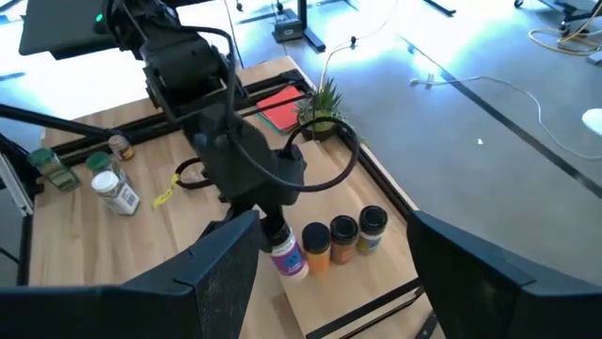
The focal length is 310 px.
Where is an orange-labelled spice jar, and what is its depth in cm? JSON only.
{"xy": [316, 232], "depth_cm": 46.2}
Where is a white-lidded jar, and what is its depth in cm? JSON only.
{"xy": [114, 189], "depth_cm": 59.7}
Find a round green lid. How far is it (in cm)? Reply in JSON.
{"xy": [99, 160], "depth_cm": 62.7}
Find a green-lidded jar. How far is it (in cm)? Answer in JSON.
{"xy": [42, 158], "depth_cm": 64.4}
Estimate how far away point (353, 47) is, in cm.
257.9
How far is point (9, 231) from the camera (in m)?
0.670
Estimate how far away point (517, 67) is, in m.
2.329
